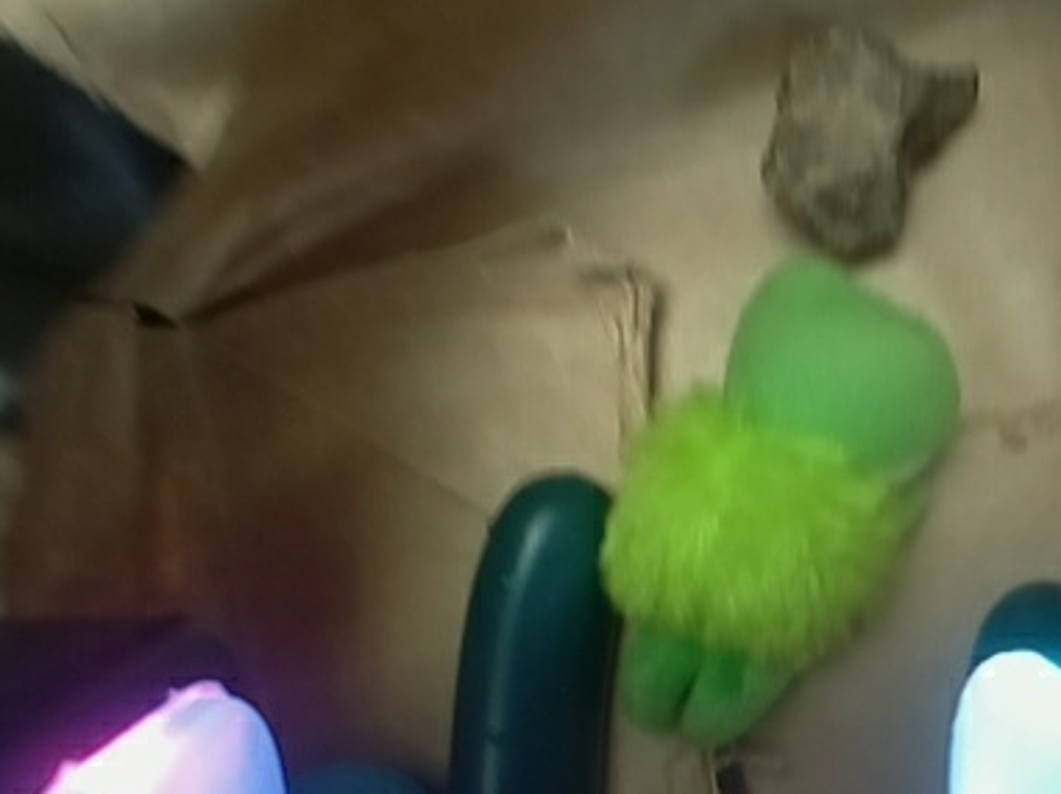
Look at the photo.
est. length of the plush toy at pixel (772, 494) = 7.6 centimetres
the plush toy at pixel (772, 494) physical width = 4.2 centimetres
